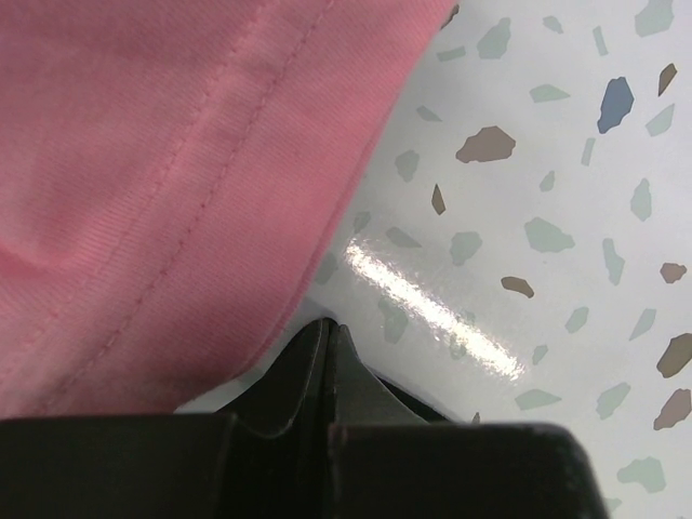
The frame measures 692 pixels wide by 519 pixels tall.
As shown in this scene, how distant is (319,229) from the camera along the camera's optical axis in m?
0.067

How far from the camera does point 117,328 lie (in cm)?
5.6

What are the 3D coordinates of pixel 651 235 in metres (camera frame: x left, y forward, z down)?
(-0.117, 0.164, -0.011)

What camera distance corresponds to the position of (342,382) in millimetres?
92

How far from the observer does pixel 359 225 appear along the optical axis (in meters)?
0.152

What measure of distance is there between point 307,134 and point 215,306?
2.8cm

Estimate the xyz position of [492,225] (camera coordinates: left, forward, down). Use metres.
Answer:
(-0.052, 0.157, -0.014)

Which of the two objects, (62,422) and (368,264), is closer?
(62,422)

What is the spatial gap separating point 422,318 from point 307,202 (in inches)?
4.06

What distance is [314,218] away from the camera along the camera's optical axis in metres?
0.065

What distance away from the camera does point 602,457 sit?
169 mm

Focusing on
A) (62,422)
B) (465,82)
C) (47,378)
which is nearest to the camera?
(62,422)

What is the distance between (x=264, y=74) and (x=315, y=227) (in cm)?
2.3

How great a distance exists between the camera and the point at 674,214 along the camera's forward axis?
16.4 cm

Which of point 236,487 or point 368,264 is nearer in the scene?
point 236,487

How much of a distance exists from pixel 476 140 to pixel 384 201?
0.134 feet

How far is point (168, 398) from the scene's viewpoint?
65 millimetres

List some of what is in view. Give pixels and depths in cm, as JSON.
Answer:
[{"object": "coral pink shirt", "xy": [150, 162], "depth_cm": 5.4}]
